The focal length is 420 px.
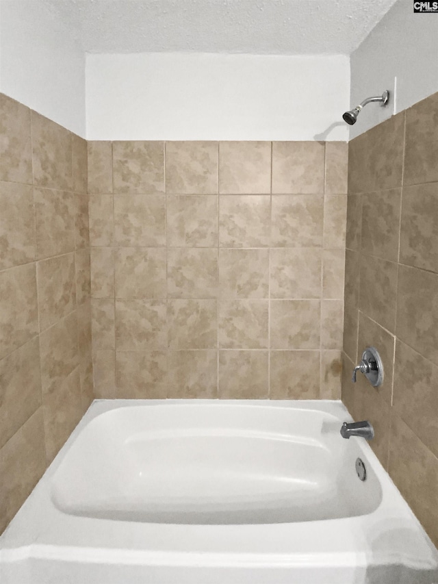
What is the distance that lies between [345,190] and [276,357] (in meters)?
0.85

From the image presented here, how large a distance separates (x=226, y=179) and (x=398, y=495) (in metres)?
1.42

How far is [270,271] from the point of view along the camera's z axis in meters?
2.00

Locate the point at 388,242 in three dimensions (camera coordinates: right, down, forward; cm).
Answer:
(59, -17, 149)

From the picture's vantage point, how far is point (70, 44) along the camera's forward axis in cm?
172

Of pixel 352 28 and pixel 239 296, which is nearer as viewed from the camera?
pixel 352 28

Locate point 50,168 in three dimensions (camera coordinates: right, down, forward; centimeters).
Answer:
(-61, -45, 154)

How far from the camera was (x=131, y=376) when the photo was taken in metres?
2.07

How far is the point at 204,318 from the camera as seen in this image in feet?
6.66

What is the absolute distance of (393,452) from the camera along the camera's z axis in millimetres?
1422

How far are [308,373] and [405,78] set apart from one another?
1301mm

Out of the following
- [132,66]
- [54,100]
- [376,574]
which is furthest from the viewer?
[132,66]

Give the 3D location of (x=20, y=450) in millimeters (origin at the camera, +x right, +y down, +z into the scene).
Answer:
(-621, 496, 1325)

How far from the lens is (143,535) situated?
1.23 m

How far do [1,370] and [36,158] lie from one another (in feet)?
2.33

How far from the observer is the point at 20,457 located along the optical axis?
1330mm

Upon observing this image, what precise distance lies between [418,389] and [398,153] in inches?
29.9

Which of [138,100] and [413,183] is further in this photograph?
[138,100]

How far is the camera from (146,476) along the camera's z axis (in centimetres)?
195

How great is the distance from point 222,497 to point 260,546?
0.67 m

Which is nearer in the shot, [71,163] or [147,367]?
[71,163]

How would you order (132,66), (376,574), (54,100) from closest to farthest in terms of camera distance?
1. (376,574)
2. (54,100)
3. (132,66)

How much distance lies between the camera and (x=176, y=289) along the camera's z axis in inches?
79.2
